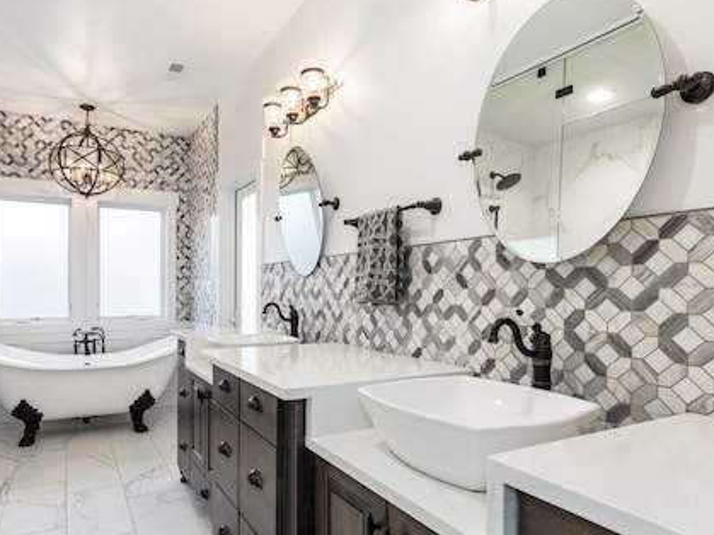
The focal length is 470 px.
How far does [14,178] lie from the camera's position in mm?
3979

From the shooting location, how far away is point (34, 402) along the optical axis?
3188mm

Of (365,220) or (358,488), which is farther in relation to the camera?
(365,220)

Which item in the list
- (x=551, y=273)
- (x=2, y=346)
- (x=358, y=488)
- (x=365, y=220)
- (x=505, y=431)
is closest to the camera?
(x=505, y=431)

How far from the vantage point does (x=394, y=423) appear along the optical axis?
3.49 feet

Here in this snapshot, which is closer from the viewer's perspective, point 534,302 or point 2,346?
point 534,302

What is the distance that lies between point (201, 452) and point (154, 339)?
105 inches

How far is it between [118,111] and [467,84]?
3.59 metres

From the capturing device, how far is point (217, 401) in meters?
1.82

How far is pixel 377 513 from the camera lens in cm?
106

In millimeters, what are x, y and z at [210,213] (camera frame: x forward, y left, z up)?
(4251, 1378, 493)

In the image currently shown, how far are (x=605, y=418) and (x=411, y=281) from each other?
84 cm

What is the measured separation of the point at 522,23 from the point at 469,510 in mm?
1397

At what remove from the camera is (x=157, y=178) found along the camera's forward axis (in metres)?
4.71

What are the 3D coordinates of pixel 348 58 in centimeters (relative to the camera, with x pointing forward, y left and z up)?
(240, 6, 102)

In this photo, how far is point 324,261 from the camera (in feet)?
8.18

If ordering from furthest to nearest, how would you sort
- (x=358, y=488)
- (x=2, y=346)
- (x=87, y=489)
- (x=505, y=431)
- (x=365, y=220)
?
(x=2, y=346) → (x=87, y=489) → (x=365, y=220) → (x=358, y=488) → (x=505, y=431)

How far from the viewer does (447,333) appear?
173 cm

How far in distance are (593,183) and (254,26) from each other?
2.48 m

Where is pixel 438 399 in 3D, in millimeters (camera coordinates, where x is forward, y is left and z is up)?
(1425, -235, -398)

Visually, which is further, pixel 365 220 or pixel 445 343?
pixel 365 220

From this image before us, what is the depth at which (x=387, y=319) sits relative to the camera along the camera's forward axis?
2027 mm

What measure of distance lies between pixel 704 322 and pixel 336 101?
6.11ft
